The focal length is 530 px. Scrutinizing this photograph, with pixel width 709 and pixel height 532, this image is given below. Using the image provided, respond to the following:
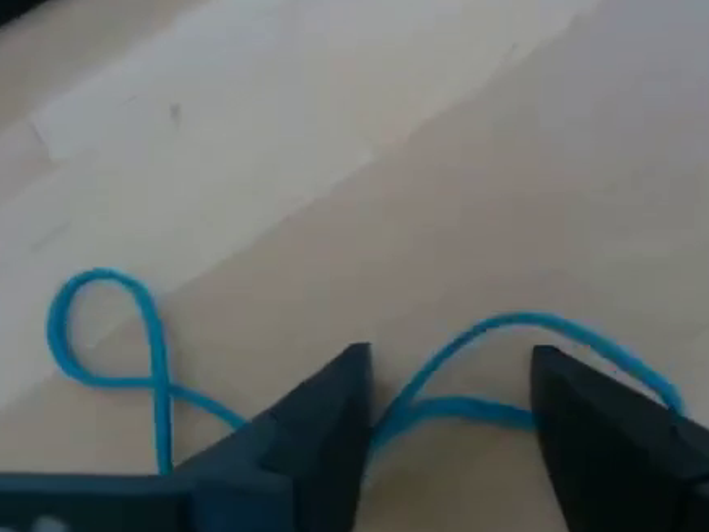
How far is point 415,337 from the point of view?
9.6 centimetres

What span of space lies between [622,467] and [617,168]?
0.188ft

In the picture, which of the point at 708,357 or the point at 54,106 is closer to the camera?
the point at 708,357

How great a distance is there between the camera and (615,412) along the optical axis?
0.072 m

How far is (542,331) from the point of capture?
0.092m

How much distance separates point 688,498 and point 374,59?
97 millimetres

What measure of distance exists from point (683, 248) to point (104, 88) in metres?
0.125

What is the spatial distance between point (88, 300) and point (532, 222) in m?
0.089

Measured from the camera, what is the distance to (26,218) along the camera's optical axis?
0.116m

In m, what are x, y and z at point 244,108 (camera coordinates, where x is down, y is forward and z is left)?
(-0.034, 0.115, 0.023)

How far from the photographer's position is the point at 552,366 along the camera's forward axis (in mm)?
89

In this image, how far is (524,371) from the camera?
0.091m

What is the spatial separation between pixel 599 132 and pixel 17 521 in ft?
0.345

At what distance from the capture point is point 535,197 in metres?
0.099

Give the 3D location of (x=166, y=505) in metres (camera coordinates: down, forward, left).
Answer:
(0.016, 0.036, 0.013)

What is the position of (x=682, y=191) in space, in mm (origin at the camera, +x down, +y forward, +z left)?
(-14, 95, -61)

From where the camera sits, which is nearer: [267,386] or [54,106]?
[267,386]

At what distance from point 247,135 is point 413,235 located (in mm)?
42

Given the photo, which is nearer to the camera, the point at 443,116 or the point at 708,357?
the point at 708,357

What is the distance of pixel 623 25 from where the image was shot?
0.106 metres

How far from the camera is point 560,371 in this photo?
8.7 centimetres
